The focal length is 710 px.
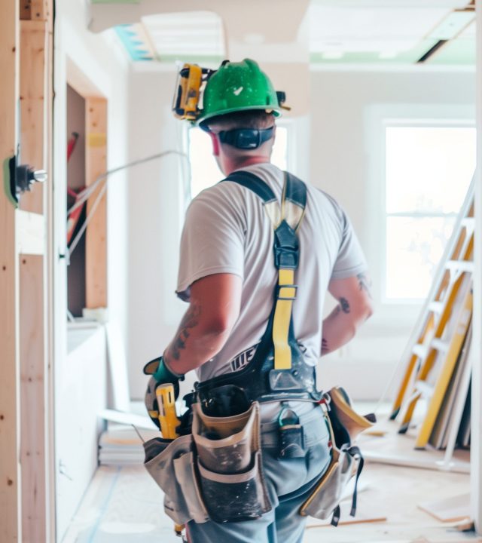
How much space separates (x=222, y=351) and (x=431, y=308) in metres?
3.75

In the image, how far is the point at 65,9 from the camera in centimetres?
343

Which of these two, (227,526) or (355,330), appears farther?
(355,330)

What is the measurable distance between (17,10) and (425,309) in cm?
414

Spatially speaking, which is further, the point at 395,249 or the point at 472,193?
the point at 395,249

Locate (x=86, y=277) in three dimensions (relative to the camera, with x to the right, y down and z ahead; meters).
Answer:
(-1.05, 0.04, 4.86)

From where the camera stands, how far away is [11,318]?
5.81ft

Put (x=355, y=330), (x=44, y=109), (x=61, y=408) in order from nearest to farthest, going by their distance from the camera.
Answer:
(x=355, y=330)
(x=44, y=109)
(x=61, y=408)

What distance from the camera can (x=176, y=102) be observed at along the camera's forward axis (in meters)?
2.17

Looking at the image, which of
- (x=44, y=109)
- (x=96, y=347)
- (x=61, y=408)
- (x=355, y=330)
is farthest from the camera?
(x=96, y=347)

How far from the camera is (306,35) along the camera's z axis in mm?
4215

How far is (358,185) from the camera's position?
20.3 feet

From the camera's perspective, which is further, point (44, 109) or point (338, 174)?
point (338, 174)

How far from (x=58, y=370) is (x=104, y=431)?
1.70 m

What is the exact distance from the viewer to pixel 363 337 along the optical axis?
20.5ft

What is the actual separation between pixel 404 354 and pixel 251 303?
3852 mm

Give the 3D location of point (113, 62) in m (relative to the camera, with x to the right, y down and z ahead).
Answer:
(-0.94, -1.54, 5.21)

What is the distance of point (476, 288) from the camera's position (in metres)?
3.20

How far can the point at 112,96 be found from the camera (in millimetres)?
5109

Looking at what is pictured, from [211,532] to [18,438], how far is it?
56 cm

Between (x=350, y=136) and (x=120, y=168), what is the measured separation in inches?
95.7

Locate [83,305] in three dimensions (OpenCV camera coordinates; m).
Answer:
(-1.16, 0.25, 5.26)

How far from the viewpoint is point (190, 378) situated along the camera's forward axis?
602 cm
